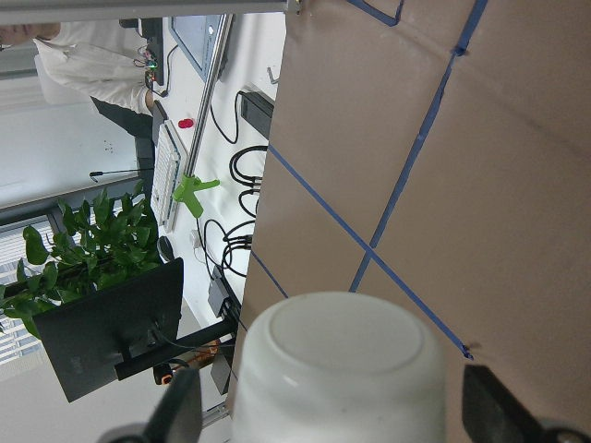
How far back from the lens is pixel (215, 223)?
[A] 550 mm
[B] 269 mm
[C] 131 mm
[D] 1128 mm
[D] 1128 mm
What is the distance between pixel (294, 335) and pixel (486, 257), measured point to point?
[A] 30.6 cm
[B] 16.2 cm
[A] 30.6 cm
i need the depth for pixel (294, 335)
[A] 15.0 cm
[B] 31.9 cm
[A] 15.0 cm
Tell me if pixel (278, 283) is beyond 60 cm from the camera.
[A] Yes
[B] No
[A] Yes
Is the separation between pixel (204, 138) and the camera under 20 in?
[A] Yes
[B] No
[B] No
